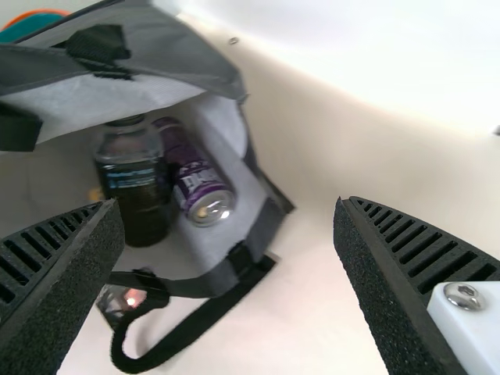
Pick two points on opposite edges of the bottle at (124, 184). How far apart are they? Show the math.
True span: about 5.9 cm
Edge pixels: (102, 190), (165, 174)
Span in pixels = sqrt((165 - 102)^2 + (190 - 174)^2) = 65 px
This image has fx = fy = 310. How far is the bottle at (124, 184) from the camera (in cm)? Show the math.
Depth = focal length * true span / span in pixels = 310 * 5.9 / 65 = 28.1 cm
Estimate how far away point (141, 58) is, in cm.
19.7
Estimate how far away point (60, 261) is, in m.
0.079
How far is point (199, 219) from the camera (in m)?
0.325
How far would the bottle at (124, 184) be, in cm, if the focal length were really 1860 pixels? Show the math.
Depth = focal length * true span / span in pixels = 1860 * 5.9 / 65 = 168.8 cm
